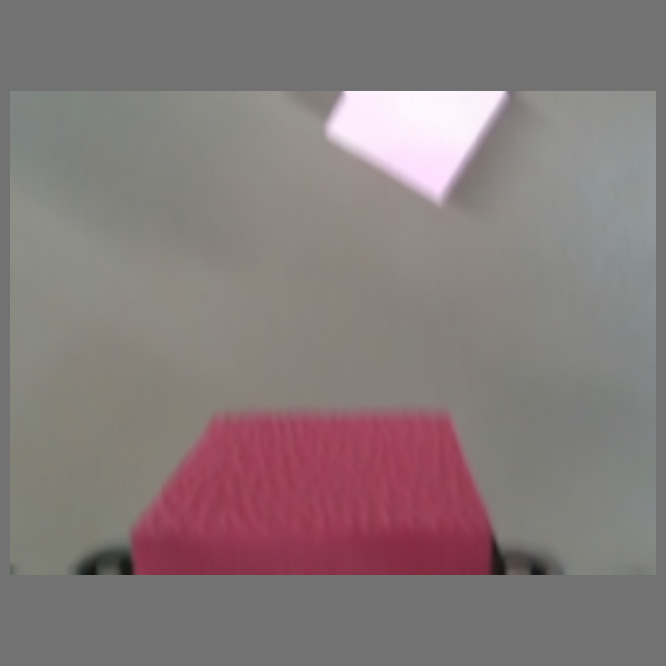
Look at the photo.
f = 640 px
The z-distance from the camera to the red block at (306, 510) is 4.7 inches.
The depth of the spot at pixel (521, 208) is 13.4 inches.
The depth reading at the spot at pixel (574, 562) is 16.9 inches.
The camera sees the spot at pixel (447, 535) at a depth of 4.4 inches.
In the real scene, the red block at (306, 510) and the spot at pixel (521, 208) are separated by 10.5 inches, point to point.
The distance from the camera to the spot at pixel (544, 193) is 13.2 inches.
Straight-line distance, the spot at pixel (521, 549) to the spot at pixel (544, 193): 9.3 inches.
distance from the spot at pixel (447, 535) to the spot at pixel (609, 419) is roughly 12.3 inches
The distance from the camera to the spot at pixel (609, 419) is 15.1 inches.
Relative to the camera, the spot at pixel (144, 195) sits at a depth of 13.9 inches.
